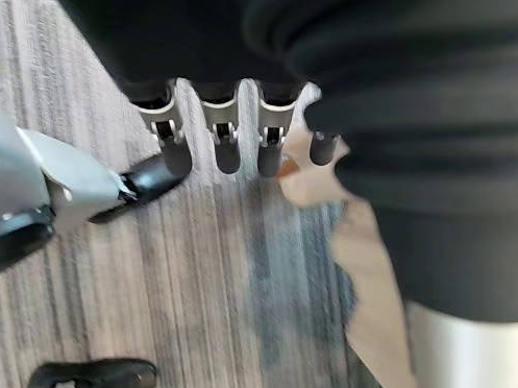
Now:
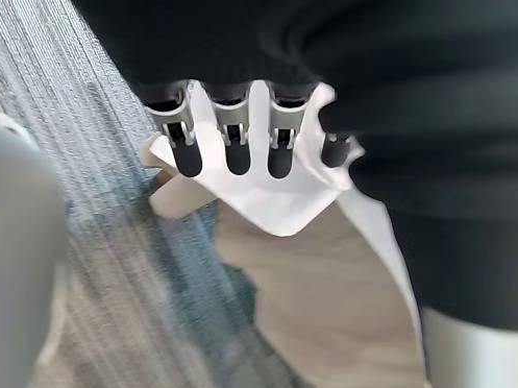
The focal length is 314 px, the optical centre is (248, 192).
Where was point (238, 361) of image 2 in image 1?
[290, 368]
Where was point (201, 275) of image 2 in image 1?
[284, 271]
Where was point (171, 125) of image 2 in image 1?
on the gripper
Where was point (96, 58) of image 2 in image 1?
hidden
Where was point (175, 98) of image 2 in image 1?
on the gripper
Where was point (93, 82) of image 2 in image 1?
hidden
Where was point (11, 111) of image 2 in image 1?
hidden
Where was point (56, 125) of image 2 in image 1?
hidden
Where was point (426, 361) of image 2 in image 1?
on the gripper
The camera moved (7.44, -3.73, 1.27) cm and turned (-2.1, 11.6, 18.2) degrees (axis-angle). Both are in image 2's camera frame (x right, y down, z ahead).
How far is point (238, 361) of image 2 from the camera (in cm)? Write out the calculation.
In image 1: (290, 368)
Lens distortion: small
Without the rotation = (290, 368) rotated by (2.1, -11.6, -18.2) degrees = (276, 338)
Shift in x = 276 - 238 = 38 px
Pixels from centre = 276 - 248 = 28 px
Depth = (focal length * move right - pixels from centre * move ahead) / shift = (314 * 7.44 - 28 * 1.27) / 38 = (2336.16 - 35.56) / 38 = 2300.6 / 38 = 60.5 cm
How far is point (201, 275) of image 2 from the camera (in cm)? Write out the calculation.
In image 1: (284, 271)
Lens distortion: small
Without the rotation = (284, 271) rotated by (2.1, -11.6, -18.2) degrees = (242, 253)
Shift in x = 242 - 201 = 41 px
Pixels from centre = 242 - 248 = -6 px
Depth = (focal length * move right - pixels from centre * move ahead) / shift = (314 * 7.44 - (-6) * 1.27) / 41 = (2336.16 - (-7.62)) / 41 = 2343.78 / 41 = 57.2 cm
